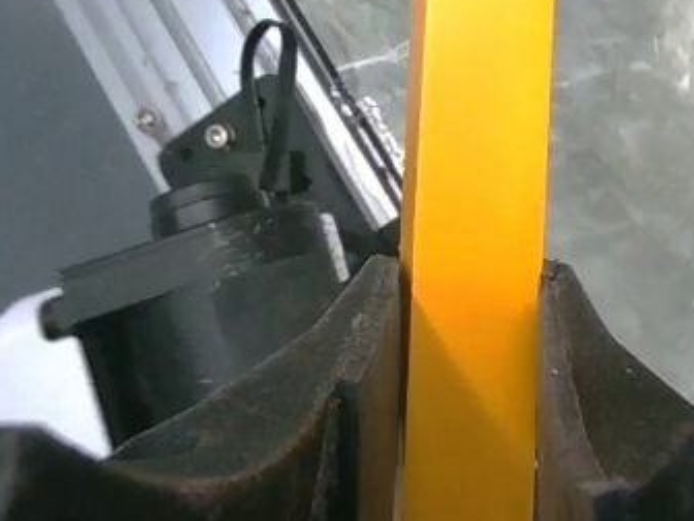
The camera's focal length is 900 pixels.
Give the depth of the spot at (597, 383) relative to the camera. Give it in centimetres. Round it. 9 cm
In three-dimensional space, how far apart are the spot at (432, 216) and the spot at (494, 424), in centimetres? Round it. 3 cm
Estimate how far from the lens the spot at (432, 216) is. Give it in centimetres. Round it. 13 cm
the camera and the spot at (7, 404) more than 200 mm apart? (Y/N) Y
